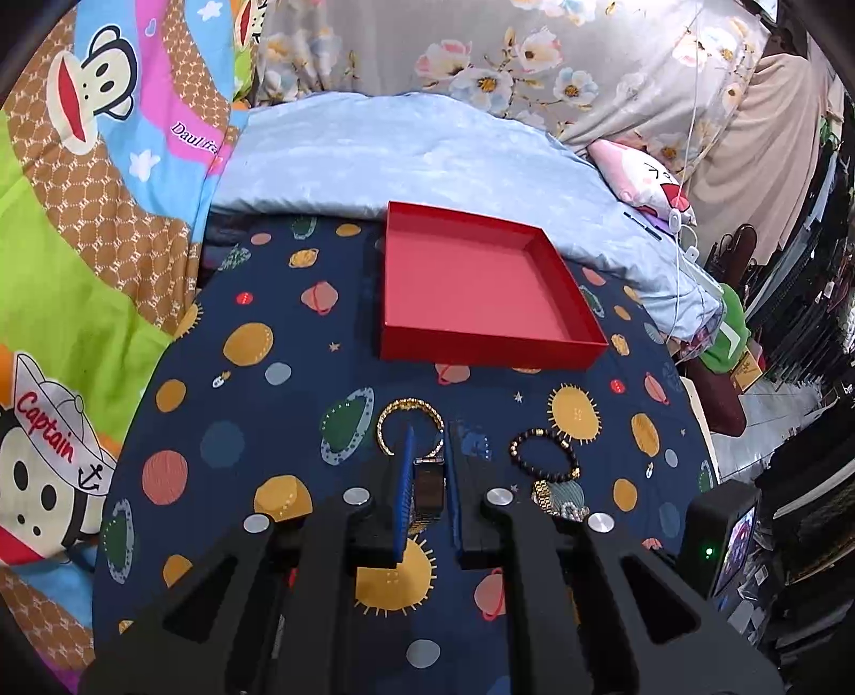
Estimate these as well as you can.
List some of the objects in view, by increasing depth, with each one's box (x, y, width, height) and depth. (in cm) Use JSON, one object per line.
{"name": "black beaded bracelet", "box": [509, 428, 72, 55], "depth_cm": 27.3}
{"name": "gold bracelet", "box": [376, 398, 68, 60], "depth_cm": 28.8}
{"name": "red box", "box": [380, 202, 228, 168], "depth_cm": 40.8}
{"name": "light blue blanket", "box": [212, 93, 510, 248], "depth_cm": 53.9}
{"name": "white pink pillow", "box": [587, 140, 109, 85], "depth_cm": 81.8}

